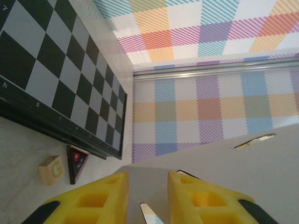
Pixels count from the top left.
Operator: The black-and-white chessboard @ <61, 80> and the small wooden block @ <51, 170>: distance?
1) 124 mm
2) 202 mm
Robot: 1) 124 mm
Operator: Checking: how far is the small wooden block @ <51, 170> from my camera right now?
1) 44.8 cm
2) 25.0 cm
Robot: 2) 25.0 cm
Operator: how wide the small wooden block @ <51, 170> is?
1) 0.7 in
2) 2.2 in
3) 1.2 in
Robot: 3) 1.2 in
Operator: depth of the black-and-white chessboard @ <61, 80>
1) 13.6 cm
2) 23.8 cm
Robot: 2) 23.8 cm
